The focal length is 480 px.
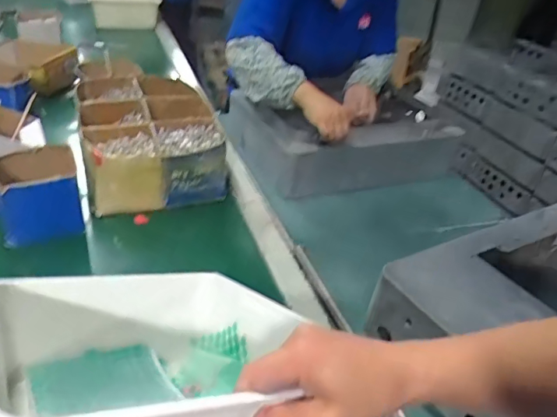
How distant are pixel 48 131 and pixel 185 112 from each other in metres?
0.412

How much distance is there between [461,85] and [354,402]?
7.134 feet

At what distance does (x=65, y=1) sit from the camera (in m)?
1.992

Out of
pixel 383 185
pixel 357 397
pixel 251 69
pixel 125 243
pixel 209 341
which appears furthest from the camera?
pixel 383 185

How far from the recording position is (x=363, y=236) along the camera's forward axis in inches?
41.48

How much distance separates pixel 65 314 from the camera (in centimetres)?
55.8

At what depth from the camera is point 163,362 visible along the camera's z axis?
605 millimetres

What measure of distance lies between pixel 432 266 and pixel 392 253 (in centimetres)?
38.8

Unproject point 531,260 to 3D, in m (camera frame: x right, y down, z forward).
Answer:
(0.451, 0.093, 0.897)

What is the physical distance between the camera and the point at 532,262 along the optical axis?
2.928ft

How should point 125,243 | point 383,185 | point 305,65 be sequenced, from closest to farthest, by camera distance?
1. point 125,243
2. point 383,185
3. point 305,65

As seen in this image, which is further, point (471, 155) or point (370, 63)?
point (471, 155)

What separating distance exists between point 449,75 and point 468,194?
137.5 centimetres

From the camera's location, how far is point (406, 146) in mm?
1074

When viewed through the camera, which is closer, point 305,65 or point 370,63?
point 370,63

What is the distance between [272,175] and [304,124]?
144 millimetres

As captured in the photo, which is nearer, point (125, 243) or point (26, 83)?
point (125, 243)

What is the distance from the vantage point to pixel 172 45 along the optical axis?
170.5 cm

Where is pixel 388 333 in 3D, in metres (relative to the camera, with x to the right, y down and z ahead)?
(0.141, 0.162, 0.636)

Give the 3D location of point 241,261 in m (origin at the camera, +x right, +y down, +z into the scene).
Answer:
(-0.079, 0.112, 1.012)

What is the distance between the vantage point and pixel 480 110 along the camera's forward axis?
2135 mm

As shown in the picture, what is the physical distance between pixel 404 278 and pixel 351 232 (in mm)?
427

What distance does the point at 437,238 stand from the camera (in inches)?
39.94
